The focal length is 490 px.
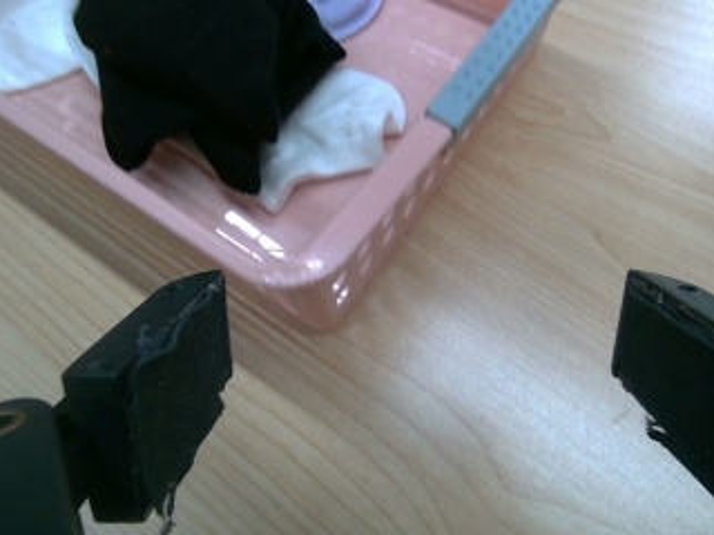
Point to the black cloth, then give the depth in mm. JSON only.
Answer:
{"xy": [199, 67], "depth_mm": 195}

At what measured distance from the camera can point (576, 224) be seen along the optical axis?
0.682ft

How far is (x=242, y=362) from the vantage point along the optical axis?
0.655 ft

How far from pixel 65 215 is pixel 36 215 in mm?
15

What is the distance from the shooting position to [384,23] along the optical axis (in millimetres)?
260

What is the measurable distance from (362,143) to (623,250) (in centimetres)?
12.3

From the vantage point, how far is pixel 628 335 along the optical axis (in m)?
0.085

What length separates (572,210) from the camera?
21.1 cm

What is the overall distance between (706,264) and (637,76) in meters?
0.103

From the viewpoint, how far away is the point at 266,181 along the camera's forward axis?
8.68 inches

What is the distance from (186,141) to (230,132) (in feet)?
0.162

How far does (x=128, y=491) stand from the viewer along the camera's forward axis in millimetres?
66

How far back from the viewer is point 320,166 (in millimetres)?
221

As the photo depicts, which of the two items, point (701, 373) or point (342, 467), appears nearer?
point (701, 373)

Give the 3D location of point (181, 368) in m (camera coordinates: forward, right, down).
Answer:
(0.075, -0.027, 0.016)

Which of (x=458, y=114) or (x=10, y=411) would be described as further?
(x=458, y=114)

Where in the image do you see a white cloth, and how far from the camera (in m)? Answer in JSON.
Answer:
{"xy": [340, 123], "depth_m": 0.225}

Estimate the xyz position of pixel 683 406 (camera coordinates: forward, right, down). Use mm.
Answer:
(73, 51, 22)

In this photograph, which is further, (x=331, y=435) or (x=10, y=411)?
(x=331, y=435)
